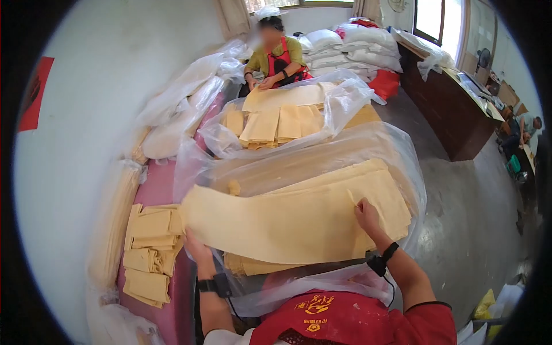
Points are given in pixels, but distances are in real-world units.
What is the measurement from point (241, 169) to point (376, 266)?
0.679 m

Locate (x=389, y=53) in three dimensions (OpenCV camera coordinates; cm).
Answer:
(127.6, -144.3, 140.2)

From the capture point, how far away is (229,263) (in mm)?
584

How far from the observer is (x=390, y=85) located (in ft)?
5.417

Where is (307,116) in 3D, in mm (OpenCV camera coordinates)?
(142, -317, 915)

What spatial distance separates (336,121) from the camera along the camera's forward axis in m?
0.845

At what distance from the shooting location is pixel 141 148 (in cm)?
77.7

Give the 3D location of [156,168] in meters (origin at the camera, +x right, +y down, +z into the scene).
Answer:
(-0.701, -0.038, 0.804)

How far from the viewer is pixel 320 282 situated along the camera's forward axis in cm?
45.0

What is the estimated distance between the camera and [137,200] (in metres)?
0.715

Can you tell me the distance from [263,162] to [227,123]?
41.5cm

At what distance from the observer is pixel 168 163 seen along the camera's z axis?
79.7cm

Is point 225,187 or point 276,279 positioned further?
point 225,187

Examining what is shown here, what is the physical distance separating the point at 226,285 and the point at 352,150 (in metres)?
0.759

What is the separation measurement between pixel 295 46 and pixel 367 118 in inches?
30.72

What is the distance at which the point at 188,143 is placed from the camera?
0.729m

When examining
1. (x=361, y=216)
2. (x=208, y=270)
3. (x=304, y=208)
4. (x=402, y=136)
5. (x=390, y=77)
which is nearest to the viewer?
(x=208, y=270)

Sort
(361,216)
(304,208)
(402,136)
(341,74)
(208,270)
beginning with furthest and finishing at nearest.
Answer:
(341,74) → (402,136) → (304,208) → (361,216) → (208,270)

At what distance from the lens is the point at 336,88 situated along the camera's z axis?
39.36 inches

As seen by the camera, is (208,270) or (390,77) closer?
(208,270)

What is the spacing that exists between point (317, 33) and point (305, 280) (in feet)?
7.556

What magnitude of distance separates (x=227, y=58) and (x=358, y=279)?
183.3cm

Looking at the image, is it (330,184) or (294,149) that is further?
(294,149)
